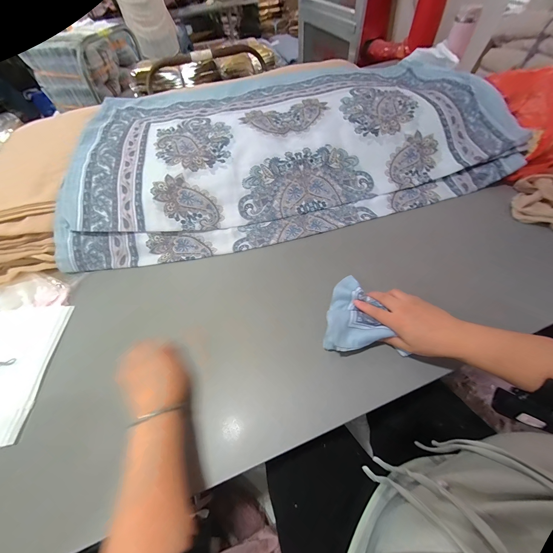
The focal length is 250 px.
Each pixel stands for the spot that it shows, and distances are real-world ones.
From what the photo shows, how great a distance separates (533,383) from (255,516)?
2.812ft

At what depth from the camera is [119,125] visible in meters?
0.705

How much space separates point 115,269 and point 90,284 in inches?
2.15

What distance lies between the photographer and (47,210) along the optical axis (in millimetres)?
543

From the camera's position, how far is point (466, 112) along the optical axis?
65.6cm

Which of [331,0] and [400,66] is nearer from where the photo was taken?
[400,66]

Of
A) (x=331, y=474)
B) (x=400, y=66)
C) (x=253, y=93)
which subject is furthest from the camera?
(x=400, y=66)

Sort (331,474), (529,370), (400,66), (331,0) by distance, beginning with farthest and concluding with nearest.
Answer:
(331,0) > (400,66) > (331,474) > (529,370)

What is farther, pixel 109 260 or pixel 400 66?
pixel 400 66

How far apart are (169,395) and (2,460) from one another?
244 millimetres

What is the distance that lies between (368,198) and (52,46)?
175.2 centimetres

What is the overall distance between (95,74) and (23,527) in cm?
182.1

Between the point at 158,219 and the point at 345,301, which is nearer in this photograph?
the point at 345,301

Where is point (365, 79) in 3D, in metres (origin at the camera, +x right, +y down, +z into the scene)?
(0.287, -0.634, 0.791)

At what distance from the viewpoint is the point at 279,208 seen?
580 millimetres

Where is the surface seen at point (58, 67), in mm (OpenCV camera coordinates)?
(-1138, -1093, 1286)

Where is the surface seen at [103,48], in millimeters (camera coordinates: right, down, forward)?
(-902, -1193, 1286)

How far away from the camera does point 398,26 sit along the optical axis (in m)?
1.235

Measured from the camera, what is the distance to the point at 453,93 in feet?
2.294

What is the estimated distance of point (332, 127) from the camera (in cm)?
62.9

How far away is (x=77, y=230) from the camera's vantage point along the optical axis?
0.517 m

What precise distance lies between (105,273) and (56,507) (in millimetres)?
376

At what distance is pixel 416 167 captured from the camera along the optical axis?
628mm
